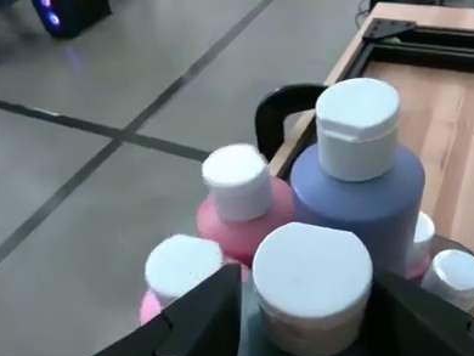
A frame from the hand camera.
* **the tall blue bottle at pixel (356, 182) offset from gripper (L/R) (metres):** 0.020 to the right
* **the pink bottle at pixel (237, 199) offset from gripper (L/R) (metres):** 0.023 to the left
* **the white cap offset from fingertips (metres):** 0.000 to the right, 0.012 up and 0.014 back
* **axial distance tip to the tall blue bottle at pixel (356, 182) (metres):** 0.037
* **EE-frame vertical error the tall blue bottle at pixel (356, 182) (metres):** 0.021 up
